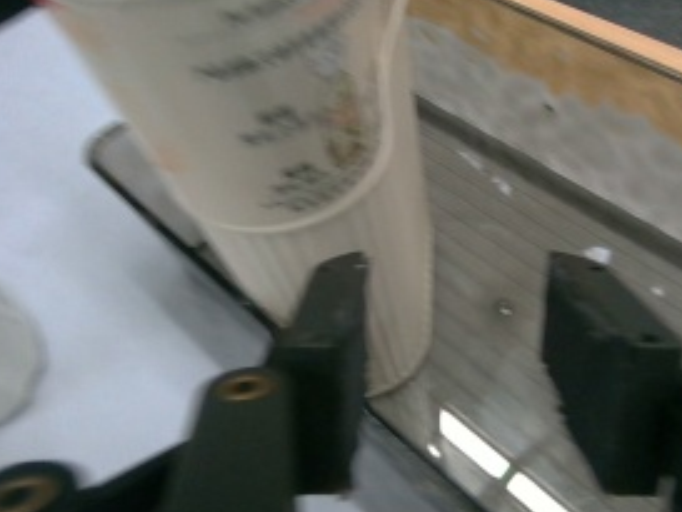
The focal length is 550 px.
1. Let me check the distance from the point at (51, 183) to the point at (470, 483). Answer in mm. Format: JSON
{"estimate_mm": 263}
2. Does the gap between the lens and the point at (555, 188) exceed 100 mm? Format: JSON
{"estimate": true}
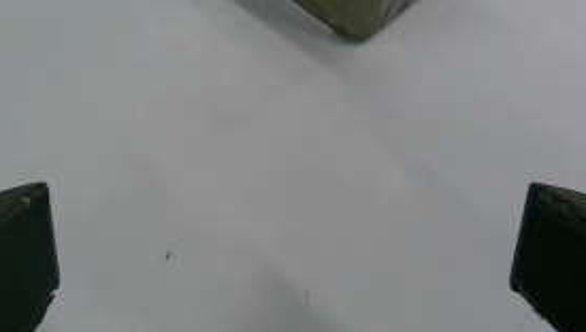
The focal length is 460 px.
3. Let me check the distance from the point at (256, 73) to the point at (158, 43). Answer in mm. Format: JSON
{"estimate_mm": 46}
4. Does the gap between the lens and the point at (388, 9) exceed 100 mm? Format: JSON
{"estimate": true}
